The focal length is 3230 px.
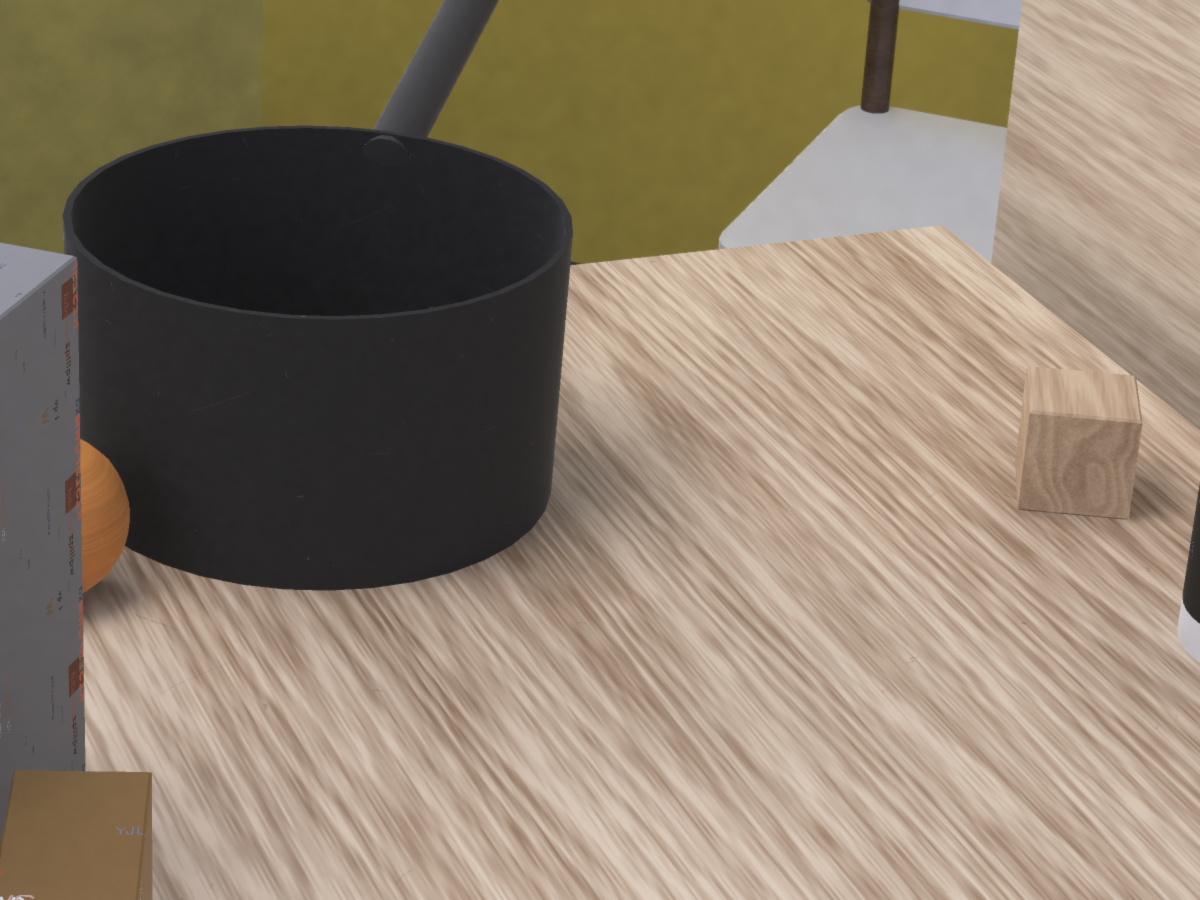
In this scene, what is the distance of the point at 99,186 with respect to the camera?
130.2cm

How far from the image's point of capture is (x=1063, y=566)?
4.233ft

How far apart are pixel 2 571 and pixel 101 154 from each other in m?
1.823

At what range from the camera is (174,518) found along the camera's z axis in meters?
1.237

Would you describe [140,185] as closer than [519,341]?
No

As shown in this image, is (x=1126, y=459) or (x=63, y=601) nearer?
(x=63, y=601)

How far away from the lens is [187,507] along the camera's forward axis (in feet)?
4.041

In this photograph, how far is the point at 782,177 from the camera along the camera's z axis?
9.700 ft

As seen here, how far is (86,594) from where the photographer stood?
122.5 cm

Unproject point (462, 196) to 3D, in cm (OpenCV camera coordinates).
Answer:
(-5.8, -10.6, 135.6)

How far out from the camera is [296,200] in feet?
4.502

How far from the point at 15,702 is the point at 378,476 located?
23.2cm

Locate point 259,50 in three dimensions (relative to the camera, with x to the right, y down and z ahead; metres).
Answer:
(-0.294, -0.345, 2.793)

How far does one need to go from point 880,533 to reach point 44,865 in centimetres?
49.2

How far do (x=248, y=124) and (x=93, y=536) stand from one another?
1663 millimetres

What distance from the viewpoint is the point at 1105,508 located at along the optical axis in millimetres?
1328

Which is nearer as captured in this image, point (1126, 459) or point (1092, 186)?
point (1126, 459)
